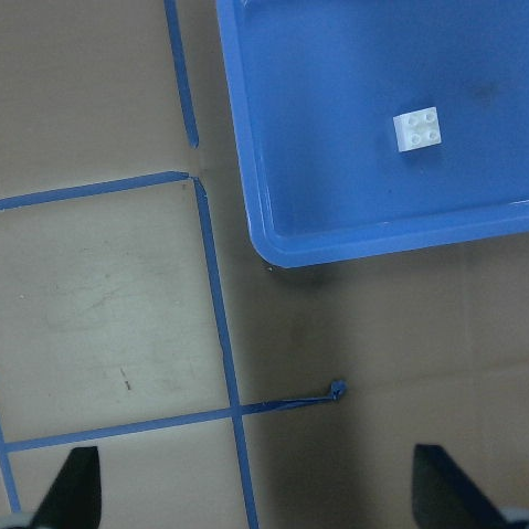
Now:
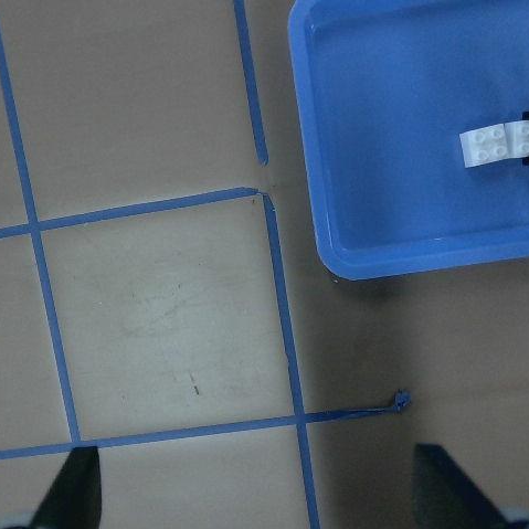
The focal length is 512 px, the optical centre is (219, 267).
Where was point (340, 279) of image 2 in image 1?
[274, 267]
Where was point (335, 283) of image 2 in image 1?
[269, 271]
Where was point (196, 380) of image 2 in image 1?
[127, 375]
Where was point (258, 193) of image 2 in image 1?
[189, 178]
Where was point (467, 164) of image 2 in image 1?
[401, 148]
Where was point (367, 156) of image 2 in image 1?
[300, 139]
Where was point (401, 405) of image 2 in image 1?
[337, 394]
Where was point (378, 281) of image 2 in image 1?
[313, 268]
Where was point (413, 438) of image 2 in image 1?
[349, 427]
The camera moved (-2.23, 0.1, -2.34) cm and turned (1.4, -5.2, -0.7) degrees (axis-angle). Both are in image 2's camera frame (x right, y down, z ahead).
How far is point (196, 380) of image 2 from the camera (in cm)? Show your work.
In image 1: (127, 375)
Lens distortion: small
Corrected for the turn = (127, 375) rotated by (-1.4, 5.2, 0.7) degrees = (173, 386)
Parallax in x = 173 - 196 = -23 px
Pixels from centre = 173 - 219 = -46 px
Depth = (focal length * move right - pixels from centre * move ahead) / parallax = (512 * (-2.23) - (-46) * (-2.34)) / (-23) = (-1141.76 - 107.64) / (-23) = -1249.4 / (-23) = 54.3 cm
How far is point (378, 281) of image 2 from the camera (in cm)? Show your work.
In image 1: (313, 268)
Lens distortion: small
Corrected for the turn = (313, 268) rotated by (-1.4, 5.2, 0.7) degrees = (362, 282)
Parallax in x = 362 - 378 = -16 px
Pixels from centre = 362 - 219 = 143 px
Depth = (focal length * move right - pixels from centre * move ahead) / parallax = (512 * (-2.23) - 143 * (-2.34)) / (-16) = (-1141.76 - (-334.62)) / (-16) = -807.14 / (-16) = 50.4 cm
